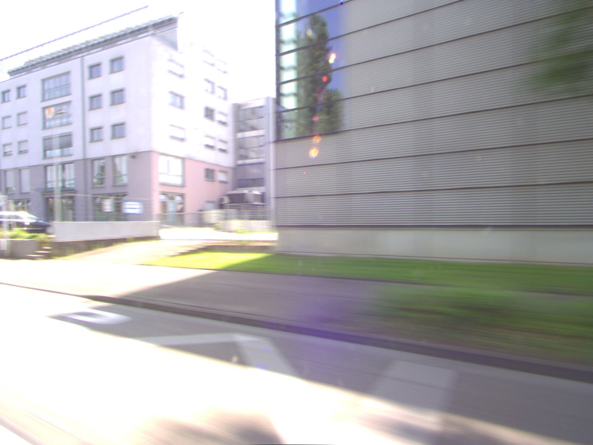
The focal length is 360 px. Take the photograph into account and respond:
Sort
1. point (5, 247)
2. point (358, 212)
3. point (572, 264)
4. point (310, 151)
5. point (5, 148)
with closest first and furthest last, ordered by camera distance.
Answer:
point (572, 264) → point (358, 212) → point (310, 151) → point (5, 247) → point (5, 148)

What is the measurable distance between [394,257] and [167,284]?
7.40 metres

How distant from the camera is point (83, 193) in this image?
35.6 metres

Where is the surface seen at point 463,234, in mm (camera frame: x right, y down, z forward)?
(5144, 346, 11340)

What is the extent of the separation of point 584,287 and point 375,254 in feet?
20.4

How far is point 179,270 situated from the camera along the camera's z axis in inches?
443

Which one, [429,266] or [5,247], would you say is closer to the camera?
[429,266]

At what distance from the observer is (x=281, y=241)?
1470 cm

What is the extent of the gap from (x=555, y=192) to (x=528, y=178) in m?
0.74

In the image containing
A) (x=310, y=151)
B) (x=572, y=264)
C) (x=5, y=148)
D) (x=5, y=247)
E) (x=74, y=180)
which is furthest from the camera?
(x=5, y=148)

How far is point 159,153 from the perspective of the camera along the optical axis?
32.3 m

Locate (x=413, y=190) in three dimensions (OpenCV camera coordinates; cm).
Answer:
(384, -101, 1205)

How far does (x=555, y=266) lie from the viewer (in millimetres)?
10060

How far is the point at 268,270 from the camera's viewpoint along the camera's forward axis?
10.6 metres

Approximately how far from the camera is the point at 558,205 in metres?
10.1

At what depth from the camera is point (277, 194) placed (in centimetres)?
1469

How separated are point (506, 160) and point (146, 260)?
12520 millimetres

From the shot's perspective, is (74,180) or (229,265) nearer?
(229,265)

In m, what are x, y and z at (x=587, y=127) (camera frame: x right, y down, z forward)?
(7.69, -2.42, 9.86)

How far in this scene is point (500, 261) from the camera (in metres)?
10.9

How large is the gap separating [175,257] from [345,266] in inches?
286

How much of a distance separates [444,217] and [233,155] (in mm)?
34065

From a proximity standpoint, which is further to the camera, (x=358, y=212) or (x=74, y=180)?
(x=74, y=180)
